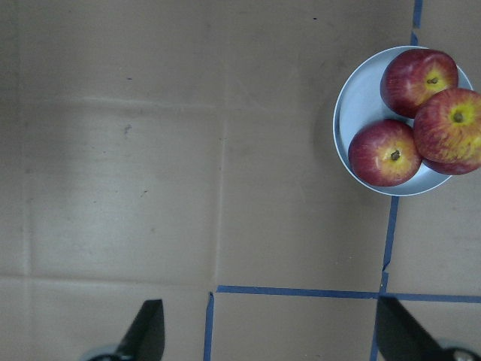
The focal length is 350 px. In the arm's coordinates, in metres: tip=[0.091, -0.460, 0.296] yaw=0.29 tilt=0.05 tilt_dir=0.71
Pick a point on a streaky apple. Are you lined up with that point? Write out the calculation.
Streaky apple: at (418, 73)
Where the gripper would land: (243, 206)
Gap right in the image ≈ 0.187 m
Gap up in the image ≈ 0.150 m
Image right, in the arm's axes = (cos(yaw), sin(yaw)) = (cos(0.29), sin(0.29)) = (0.958, 0.286)
Image up, in the arm's axes = (-sin(yaw), cos(yaw)) = (-0.286, 0.958)
Move = gap right * image right + gap up * image up = 0.187 * (0.958, 0.286) + 0.150 * (-0.286, 0.958) = (0.136, 0.197) m
Target = tip + move = (0.091, -0.460) + (0.136, 0.197) = (0.227, -0.263) m
Length of the move = sqrt(0.136^2 + 0.197^2) = 0.239 m
Lined up (within 0.02 m)? 0.239 >= 0.02, so no
